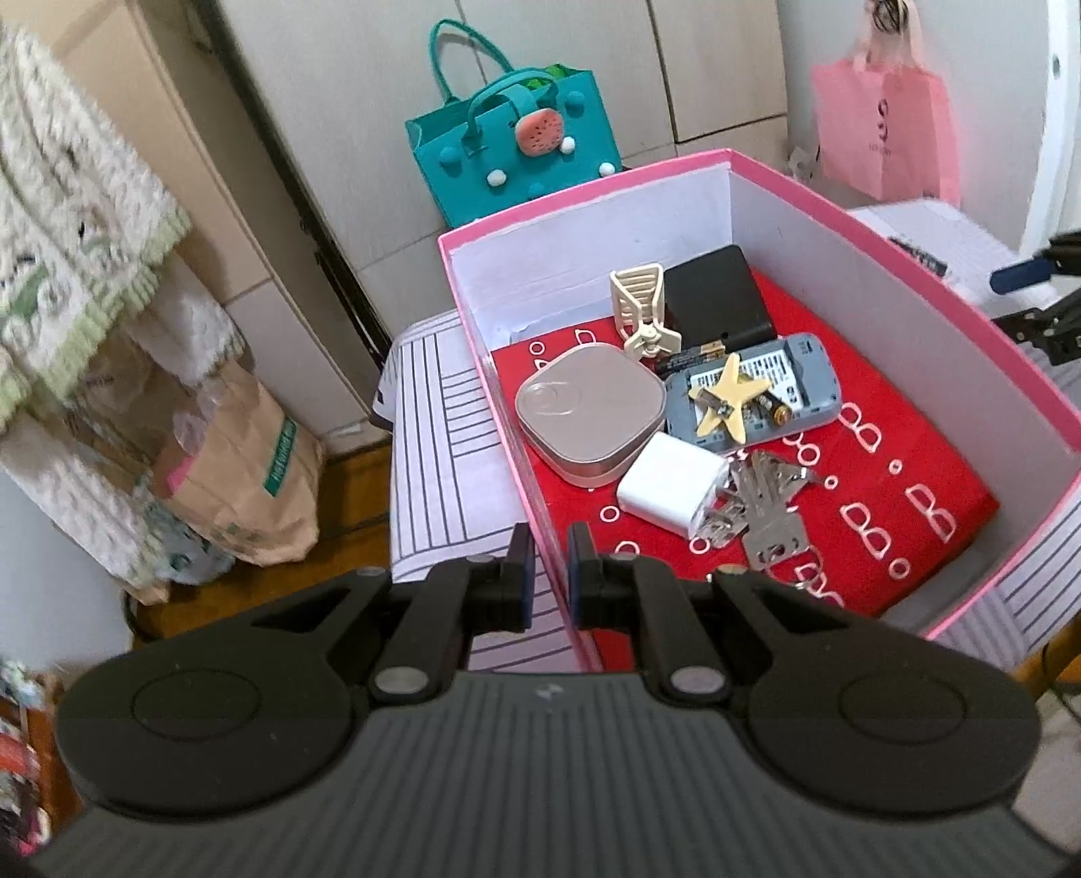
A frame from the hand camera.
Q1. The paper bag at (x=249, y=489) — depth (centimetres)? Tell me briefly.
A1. The depth of the paper bag at (x=249, y=489) is 80.2 centimetres.

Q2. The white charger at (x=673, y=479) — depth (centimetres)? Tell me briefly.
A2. The depth of the white charger at (x=673, y=479) is 23.3 centimetres.

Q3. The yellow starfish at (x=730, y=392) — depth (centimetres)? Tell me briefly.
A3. The depth of the yellow starfish at (x=730, y=392) is 25.0 centimetres.

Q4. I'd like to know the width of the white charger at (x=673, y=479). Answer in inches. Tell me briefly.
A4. The white charger at (x=673, y=479) has a width of 1.7 inches.

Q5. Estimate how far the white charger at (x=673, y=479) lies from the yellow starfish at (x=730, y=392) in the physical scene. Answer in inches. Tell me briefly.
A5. Going straight from the yellow starfish at (x=730, y=392) to the white charger at (x=673, y=479) covers 2.3 inches.

